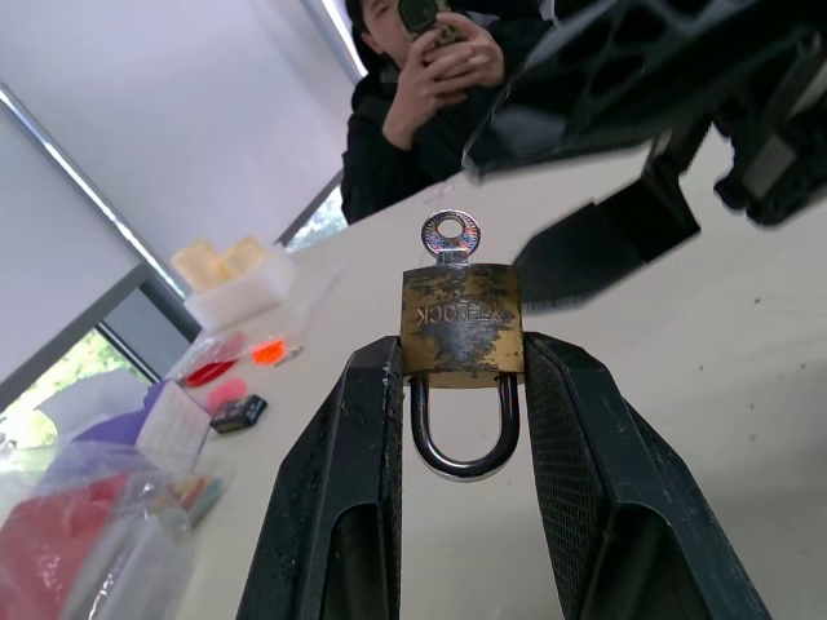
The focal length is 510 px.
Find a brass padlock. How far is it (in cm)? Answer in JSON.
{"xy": [460, 306], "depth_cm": 10.2}
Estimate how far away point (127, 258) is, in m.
0.877
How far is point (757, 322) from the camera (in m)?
0.245
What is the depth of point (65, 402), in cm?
38.8
